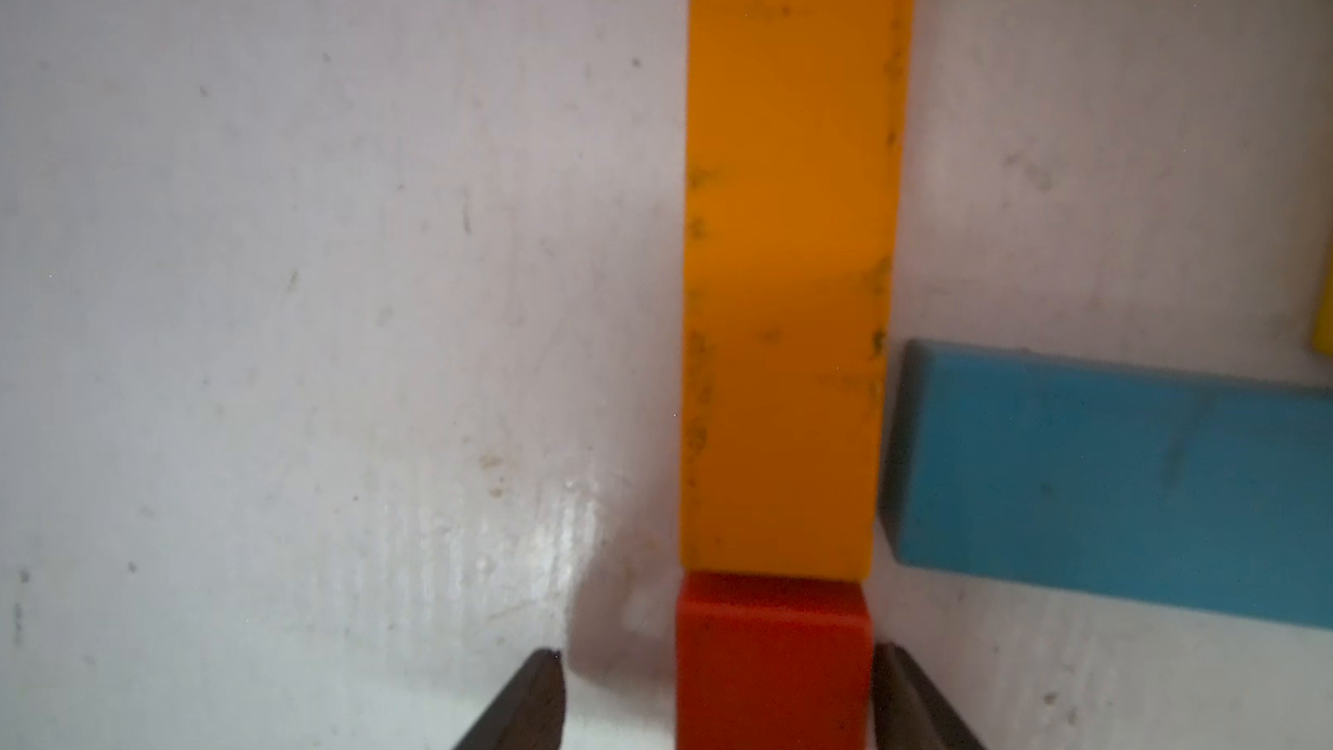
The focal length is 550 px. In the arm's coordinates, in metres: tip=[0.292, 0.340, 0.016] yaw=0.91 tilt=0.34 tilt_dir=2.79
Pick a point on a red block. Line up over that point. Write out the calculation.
Red block: pixel (769, 716)
Where the gripper would land: (736, 680)
Offset right in the picture ≈ 0.007 m
Offset up in the picture ≈ 0.001 m
Picture right, in the arm's axes = (cos(yaw), sin(yaw)) = (cos(0.91), sin(0.91)) = (0.614, 0.790)
Picture up, in the arm's axes = (-sin(yaw), cos(yaw)) = (-0.790, 0.614)
Move = offset right × picture right + offset up × picture up = 0.007 × (0.614, 0.790) + 0.001 × (-0.790, 0.614) = (0.004, 0.006) m
Goal = tip + move = (0.292, 0.340) + (0.004, 0.006) = (0.296, 0.346) m
Length of the move = √(0.004² + 0.006²) = 0.007 m
Lined up before the move (within 0.02 m)? 0.007 < 0.02, so yes
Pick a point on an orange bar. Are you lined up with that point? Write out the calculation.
Orange bar: pixel (786, 216)
Where the gripper would land: (736, 680)
Offset right in the picture ≈ 0.007 m
Offset up in the picture ≈ 0.071 m
Picture right, in the arm's axes = (cos(yaw), sin(yaw)) = (cos(0.91), sin(0.91)) = (0.614, 0.790)
Picture up, in the arm's axes = (-sin(yaw), cos(yaw)) = (-0.790, 0.614)
Move = offset right × picture right + offset up × picture up = 0.007 × (0.614, 0.790) + 0.071 × (-0.790, 0.614) = (-0.052, 0.049) m
Goal = tip + move = (0.292, 0.340) + (-0.052, 0.049) = (0.240, 0.389) m
Length of the move = √((-0.052)² + 0.049²) = 0.071 m
Lined up (within 0.02 m)? 0.071 ≥ 0.02, so no
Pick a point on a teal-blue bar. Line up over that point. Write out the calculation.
Teal-blue bar: pixel (1200, 487)
Where the gripper would land: (736, 680)
Offset right in the picture ≈ 0.065 m
Offset up in the picture ≈ 0.038 m
Picture right, in the arm's axes = (cos(yaw), sin(yaw)) = (cos(0.91), sin(0.91)) = (0.614, 0.790)
Picture up, in the arm's axes = (-sin(yaw), cos(yaw)) = (-0.790, 0.614)
Move = offset right × picture right + offset up × picture up = 0.065 × (0.614, 0.790) + 0.038 × (-0.790, 0.614) = (0.010, 0.075) m
Goal = tip + move = (0.292, 0.340) + (0.010, 0.075) = (0.302, 0.415) m
Length of the move = √(0.010² + 0.075²) = 0.076 m
Lined up before the move (within 0.02 m)? 0.076 ≥ 0.02, so no
